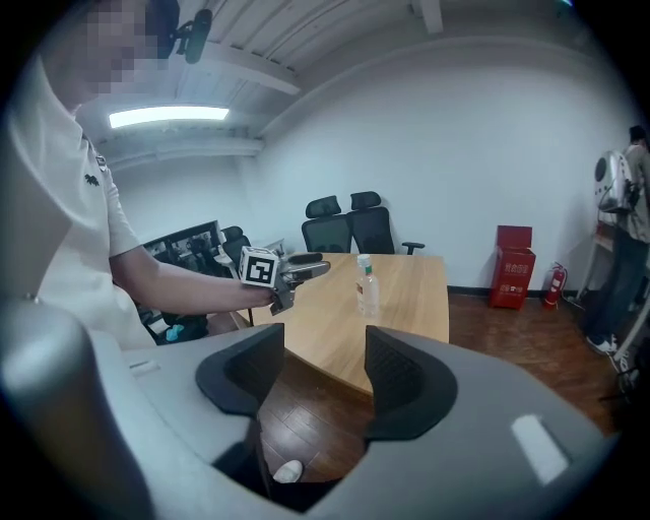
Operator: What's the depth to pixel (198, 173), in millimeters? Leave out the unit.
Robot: 1591
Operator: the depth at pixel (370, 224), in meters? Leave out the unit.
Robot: 1.187
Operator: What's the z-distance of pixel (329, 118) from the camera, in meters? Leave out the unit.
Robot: 1.176
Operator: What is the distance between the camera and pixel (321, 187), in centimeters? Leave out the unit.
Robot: 150.8
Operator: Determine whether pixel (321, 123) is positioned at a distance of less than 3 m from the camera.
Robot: Yes
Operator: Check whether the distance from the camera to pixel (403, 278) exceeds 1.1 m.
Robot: No
